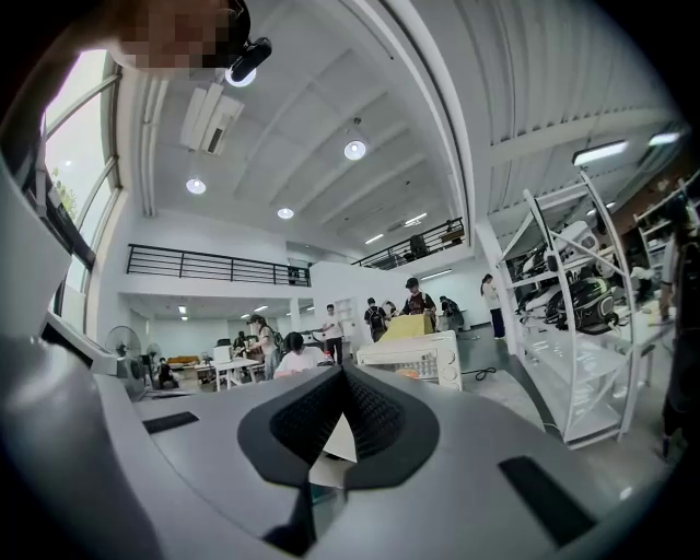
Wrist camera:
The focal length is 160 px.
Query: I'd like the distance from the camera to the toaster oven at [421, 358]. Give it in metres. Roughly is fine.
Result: 0.6 m
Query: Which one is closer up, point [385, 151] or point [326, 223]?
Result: point [385, 151]
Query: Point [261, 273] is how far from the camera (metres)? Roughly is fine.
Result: 4.4 m
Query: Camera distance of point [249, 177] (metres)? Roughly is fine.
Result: 3.9 m
